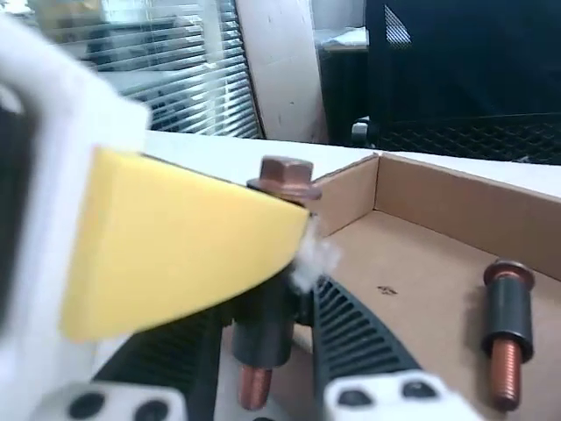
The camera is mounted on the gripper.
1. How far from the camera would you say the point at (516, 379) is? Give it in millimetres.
I'd estimate 137 millimetres.
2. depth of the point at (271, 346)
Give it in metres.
It's 0.117 metres away.
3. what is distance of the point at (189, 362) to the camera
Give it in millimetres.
The camera is 85 millimetres from the point at (189, 362).
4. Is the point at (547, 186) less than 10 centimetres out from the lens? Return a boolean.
false
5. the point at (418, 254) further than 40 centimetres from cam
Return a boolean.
false
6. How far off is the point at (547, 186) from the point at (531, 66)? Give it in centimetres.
Close to 30.6 centimetres.
